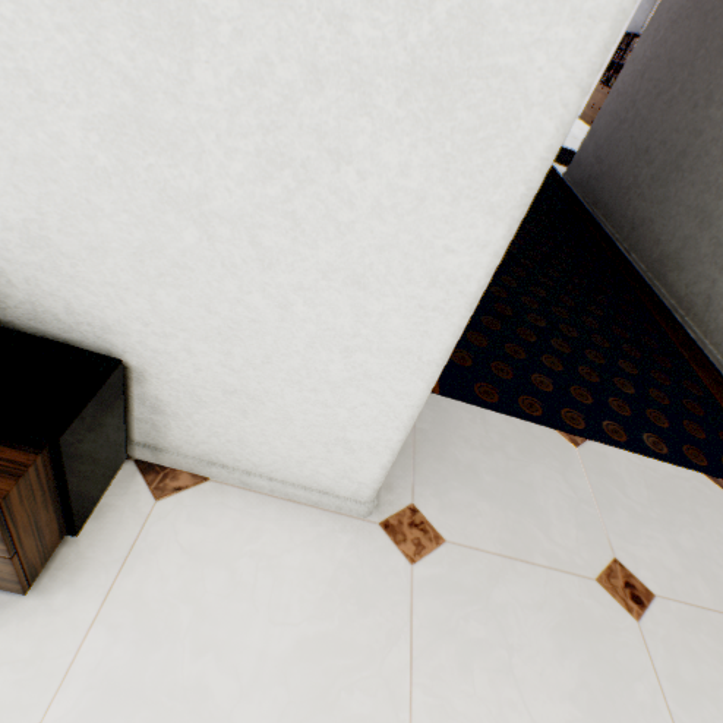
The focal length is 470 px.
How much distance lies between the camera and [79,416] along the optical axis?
0.98m

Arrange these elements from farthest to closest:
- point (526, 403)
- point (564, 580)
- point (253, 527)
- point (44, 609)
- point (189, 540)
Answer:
point (526, 403)
point (564, 580)
point (253, 527)
point (189, 540)
point (44, 609)

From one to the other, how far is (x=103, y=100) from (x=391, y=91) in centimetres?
48

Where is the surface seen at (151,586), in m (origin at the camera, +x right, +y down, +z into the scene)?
(-0.51, 0.55, 1.08)

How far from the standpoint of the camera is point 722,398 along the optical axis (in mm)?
2817

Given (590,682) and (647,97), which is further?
(647,97)

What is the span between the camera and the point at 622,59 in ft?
44.6

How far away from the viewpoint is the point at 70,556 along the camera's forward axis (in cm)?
108

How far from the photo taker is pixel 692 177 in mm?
4068

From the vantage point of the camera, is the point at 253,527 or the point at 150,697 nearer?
the point at 150,697

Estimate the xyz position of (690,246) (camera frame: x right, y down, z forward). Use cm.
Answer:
(260, -89, 382)

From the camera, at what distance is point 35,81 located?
2.68ft

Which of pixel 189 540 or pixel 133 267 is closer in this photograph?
pixel 133 267

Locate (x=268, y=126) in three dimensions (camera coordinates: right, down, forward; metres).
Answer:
(-0.16, -0.39, 0.82)

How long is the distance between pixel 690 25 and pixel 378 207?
5892mm

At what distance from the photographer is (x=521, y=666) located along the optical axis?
1.19 meters

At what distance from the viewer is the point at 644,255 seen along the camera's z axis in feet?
14.3

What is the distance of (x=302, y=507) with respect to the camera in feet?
4.53

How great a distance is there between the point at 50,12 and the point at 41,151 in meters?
0.22

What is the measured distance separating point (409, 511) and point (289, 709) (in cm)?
67

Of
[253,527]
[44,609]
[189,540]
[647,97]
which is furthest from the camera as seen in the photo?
[647,97]

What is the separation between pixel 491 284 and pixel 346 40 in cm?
252

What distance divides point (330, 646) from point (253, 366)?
27.9 inches
